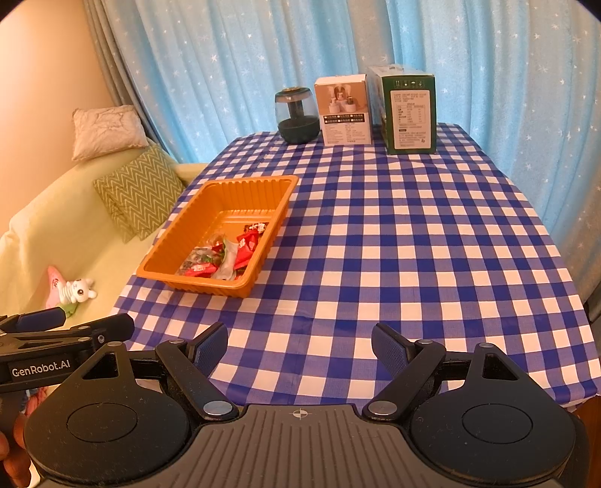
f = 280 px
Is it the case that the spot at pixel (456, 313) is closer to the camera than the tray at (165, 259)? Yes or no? yes
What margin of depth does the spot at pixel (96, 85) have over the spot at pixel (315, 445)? 1.093 m
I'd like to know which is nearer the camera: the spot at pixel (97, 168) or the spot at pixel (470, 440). the spot at pixel (470, 440)
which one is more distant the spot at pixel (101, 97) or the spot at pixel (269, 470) the spot at pixel (101, 97)
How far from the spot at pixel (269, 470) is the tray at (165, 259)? 0.479 m
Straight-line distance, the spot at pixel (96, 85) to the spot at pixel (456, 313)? 2.036 m
